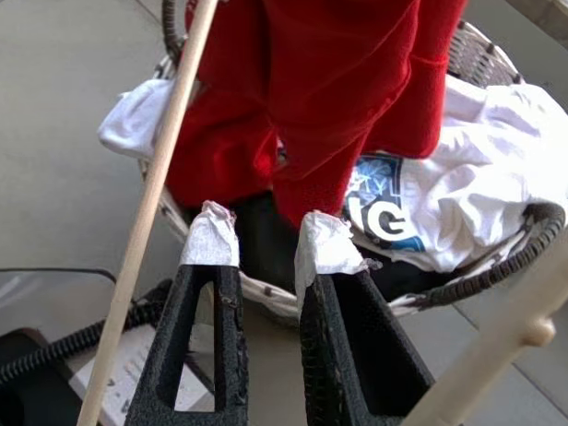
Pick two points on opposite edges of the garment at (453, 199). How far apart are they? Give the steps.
True size ~ 20.9 cm
Edges: (390, 257), (557, 104)
Apparent size = sqrt((557 - 390)**2 + (257 - 104)**2) = 226 px
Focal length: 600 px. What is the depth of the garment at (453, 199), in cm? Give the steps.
Distance from the camera = focal length * true size / apparent size = 600 * 20.9 / 226 = 55.5 cm
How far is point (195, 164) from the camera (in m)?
0.56
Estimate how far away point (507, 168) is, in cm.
51.9
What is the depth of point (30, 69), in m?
1.01
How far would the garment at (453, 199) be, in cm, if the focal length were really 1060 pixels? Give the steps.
Distance from the camera = focal length * true size / apparent size = 1060 * 20.9 / 226 = 98.0 cm
